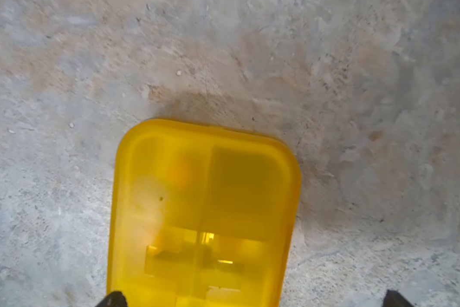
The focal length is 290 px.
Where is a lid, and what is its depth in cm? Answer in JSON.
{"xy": [205, 193], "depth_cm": 11.0}
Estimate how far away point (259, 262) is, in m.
0.114
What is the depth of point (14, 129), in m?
0.132
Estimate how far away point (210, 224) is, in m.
0.112
